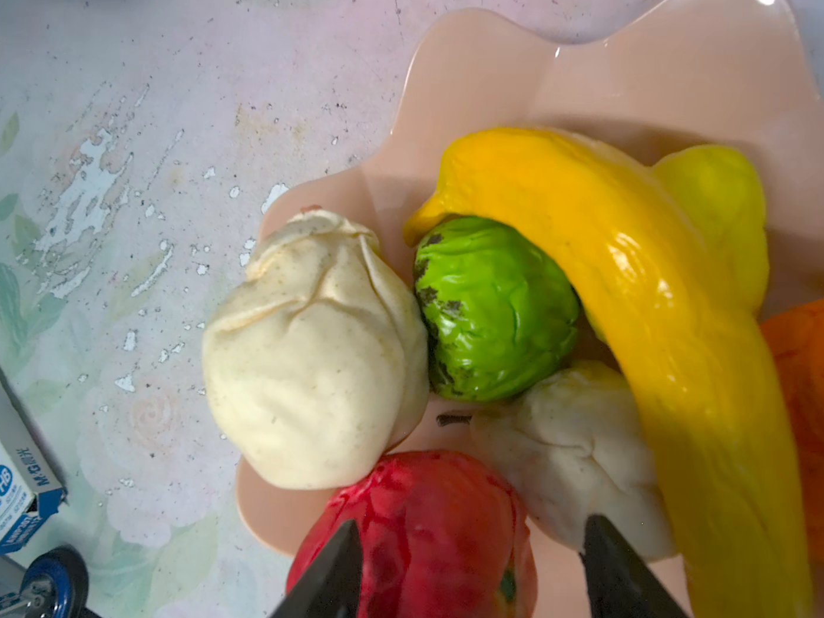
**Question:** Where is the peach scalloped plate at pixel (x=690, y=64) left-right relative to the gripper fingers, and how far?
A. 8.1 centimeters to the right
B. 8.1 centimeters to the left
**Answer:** A

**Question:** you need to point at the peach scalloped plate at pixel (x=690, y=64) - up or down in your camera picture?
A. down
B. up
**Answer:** B

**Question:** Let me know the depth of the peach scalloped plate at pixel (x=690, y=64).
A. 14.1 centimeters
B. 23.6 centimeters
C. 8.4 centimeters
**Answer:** A

